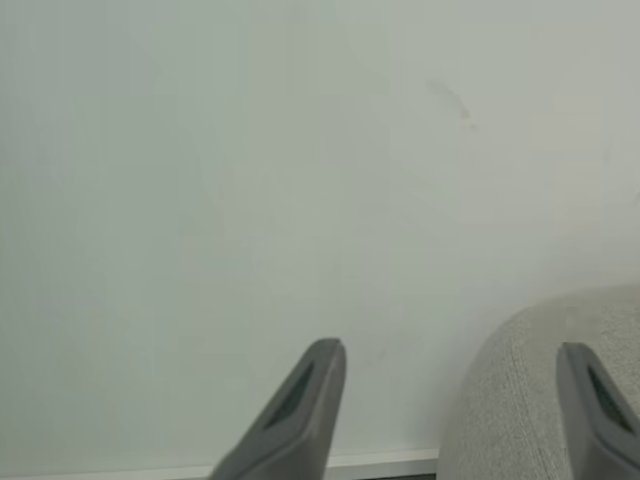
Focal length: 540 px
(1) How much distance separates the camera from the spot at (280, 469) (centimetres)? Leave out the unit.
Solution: 8.1
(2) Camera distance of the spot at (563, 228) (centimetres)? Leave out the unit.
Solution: 43.7
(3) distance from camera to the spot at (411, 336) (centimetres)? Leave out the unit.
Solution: 49.4
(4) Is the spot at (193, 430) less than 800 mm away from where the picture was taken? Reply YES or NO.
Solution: YES
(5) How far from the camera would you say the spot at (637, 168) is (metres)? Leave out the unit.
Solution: 0.409
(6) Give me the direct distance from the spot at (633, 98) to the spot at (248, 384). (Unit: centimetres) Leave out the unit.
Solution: 41.8
